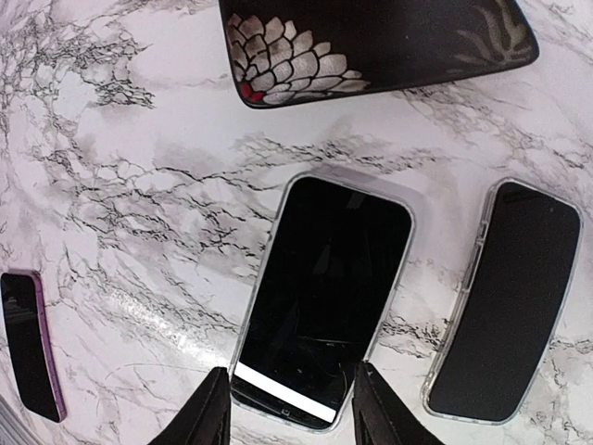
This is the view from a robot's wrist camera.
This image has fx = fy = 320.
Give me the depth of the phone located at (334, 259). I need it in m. 0.17 m
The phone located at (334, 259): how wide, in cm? 7 cm
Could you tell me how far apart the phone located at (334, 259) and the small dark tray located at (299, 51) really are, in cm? 13 cm
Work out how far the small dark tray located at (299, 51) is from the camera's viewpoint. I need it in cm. 18 cm
